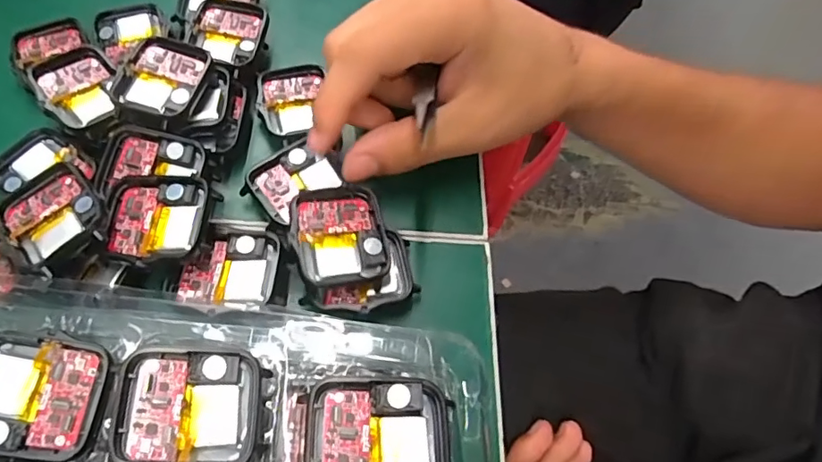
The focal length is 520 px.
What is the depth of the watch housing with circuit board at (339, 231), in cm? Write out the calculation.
Opposite edges: (343, 186), (343, 285)
Physical span ≈ 4.1 cm
Span in pixels = 285 - 186 = 99 px
Depth = focal length * physical span / span in pixels = 520 * 4.1 / 99 = 21.5 cm
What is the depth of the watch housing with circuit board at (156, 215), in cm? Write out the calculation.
Opposite edges: (106, 222), (204, 222)
Physical span ≈ 3.9 cm
Span in pixels = 204 - 106 = 98 px
Depth = focal length * physical span / span in pixels = 520 * 3.9 / 98 = 20.7 cm
